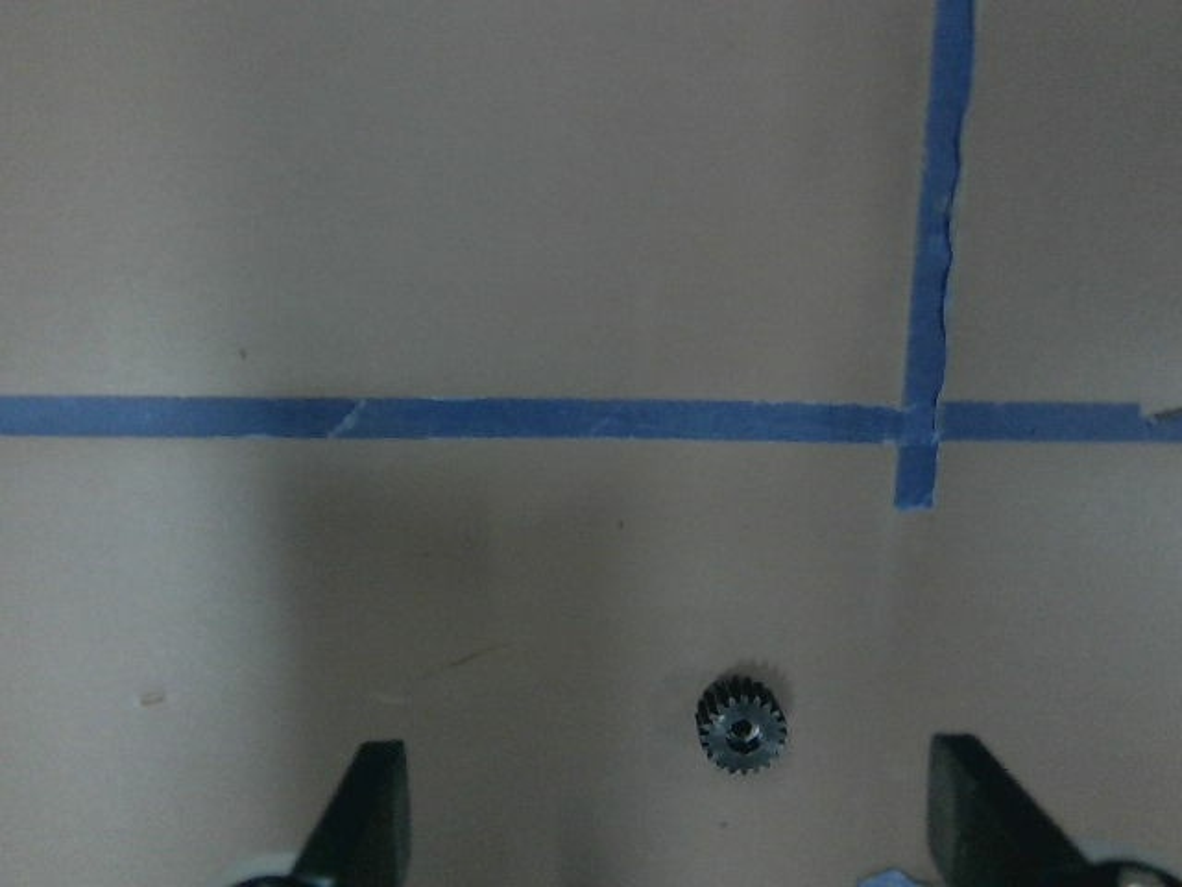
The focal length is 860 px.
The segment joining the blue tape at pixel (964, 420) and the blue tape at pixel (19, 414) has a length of 9.0in.
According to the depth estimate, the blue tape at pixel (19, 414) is 8.1in from the camera.
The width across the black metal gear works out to 0.9in.
